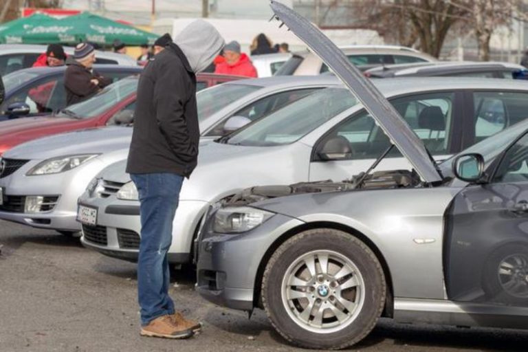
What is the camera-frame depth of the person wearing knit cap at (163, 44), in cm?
1378.9
